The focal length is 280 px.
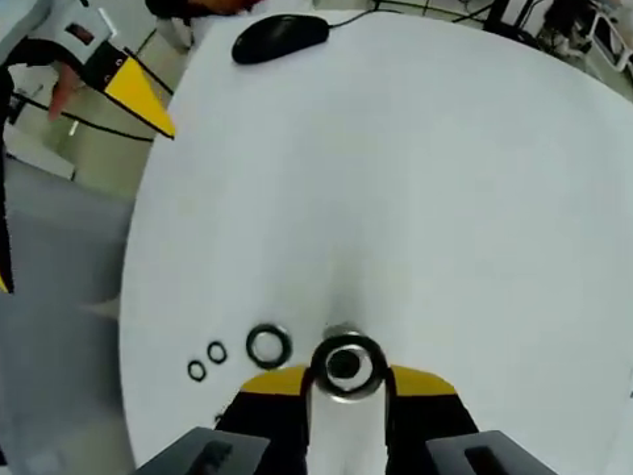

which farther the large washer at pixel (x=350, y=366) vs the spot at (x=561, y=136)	the spot at (x=561, y=136)
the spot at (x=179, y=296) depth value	20.7 cm
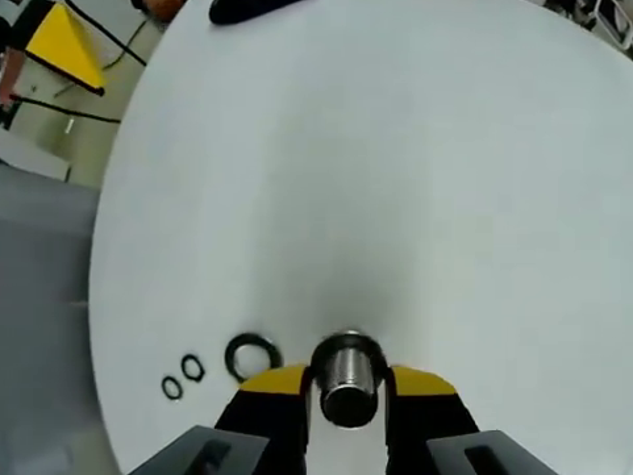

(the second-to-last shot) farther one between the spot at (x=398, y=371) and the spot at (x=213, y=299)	the spot at (x=213, y=299)
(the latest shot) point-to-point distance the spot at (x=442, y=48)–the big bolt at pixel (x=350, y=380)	23.0 cm
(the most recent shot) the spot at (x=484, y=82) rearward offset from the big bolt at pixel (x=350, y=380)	7.3 cm
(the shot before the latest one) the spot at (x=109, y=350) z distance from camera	20.5 cm
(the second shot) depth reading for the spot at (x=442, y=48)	16.5 cm
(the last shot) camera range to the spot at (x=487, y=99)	15.4 cm
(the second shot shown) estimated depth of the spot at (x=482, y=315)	13.3 cm
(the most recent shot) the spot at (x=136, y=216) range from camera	17.3 cm
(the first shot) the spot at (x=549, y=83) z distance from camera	22.0 cm
